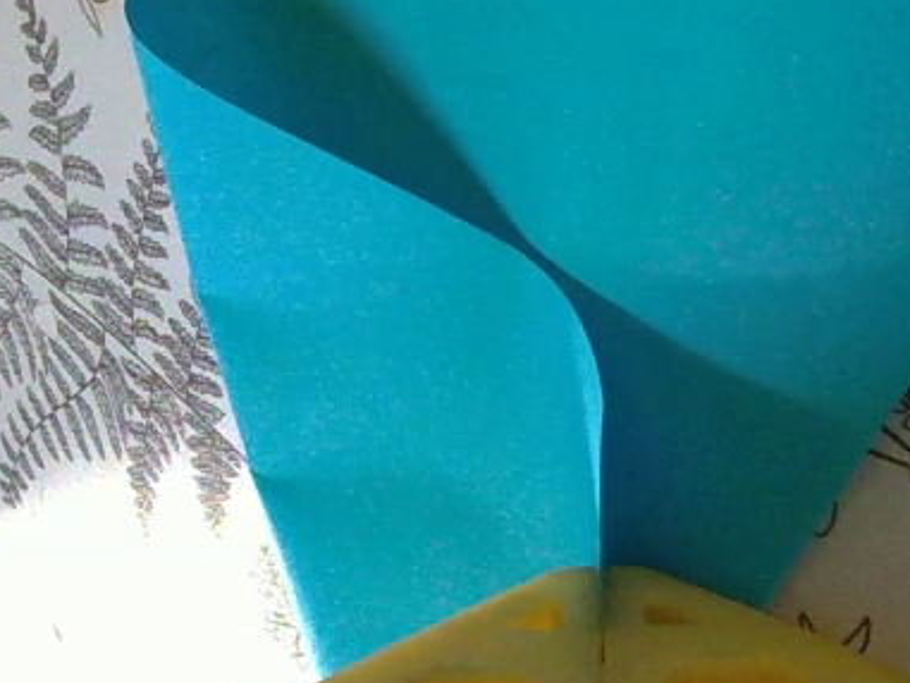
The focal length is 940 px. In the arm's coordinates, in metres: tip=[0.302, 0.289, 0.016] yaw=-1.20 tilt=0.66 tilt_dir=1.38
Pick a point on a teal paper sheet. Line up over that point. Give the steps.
Teal paper sheet: at (622, 51)
Where the gripper would land: (611, 607)
Error right in the picture ≈ 0.004 m
Error up in the picture ≈ 0.054 m
Picture right, in the arm's axes = (cos(yaw), sin(yaw)) = (cos(-1.20), sin(-1.20)) = (0.362, -0.932)
Picture up, in the arm's axes = (-sin(yaw), cos(yaw)) = (0.932, 0.362)
Move = error right × picture right + error up × picture up = 0.004 × (0.362, -0.932) + 0.054 × (0.932, 0.362) = (0.052, 0.016) m
Goal = tip + move = (0.302, 0.289) + (0.052, 0.016) = (0.354, 0.305) m
Distance to move = √(0.052² + 0.016²) = 0.054 m
Lined up to begin with (within 0.02 m)? 0.054 ≥ 0.02, so no
